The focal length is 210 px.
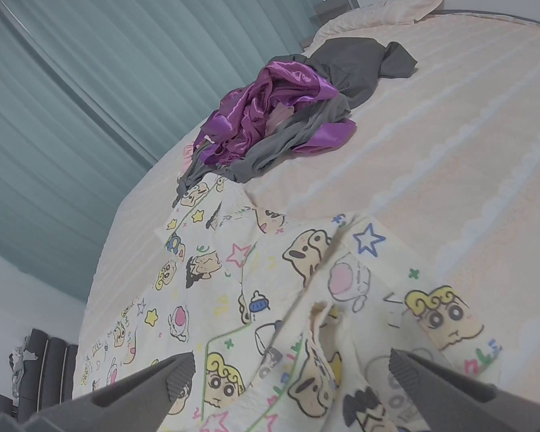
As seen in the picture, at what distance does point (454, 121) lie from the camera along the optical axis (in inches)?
7.32

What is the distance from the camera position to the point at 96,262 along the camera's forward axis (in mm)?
1597

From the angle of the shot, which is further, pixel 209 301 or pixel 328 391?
pixel 209 301

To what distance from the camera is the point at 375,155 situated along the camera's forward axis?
0.218 metres

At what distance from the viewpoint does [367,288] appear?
0.125 m

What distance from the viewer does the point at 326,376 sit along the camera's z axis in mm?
96

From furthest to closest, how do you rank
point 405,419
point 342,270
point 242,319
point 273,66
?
1. point 273,66
2. point 242,319
3. point 342,270
4. point 405,419

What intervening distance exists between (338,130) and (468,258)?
0.212 metres

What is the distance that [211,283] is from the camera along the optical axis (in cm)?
21.3

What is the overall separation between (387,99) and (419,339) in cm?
33.8

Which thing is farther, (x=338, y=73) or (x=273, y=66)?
(x=338, y=73)

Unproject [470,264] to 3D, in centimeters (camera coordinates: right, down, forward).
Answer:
(13.4, 2.7, 10.1)

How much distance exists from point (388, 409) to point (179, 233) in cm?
31.6

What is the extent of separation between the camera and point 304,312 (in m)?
0.144

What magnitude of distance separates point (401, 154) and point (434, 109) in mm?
107

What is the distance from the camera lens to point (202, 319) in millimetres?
187

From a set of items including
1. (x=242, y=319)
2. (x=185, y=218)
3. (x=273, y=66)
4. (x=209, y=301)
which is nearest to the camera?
(x=242, y=319)

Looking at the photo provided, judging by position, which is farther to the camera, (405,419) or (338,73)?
(338,73)

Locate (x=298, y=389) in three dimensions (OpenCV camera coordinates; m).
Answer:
(0.016, 0.103, 0.099)

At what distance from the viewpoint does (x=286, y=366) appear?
0.118 m

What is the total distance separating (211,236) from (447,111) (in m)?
0.343

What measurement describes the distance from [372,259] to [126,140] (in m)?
1.652

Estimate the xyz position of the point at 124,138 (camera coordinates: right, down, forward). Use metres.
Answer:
(-0.990, -0.559, 1.262)
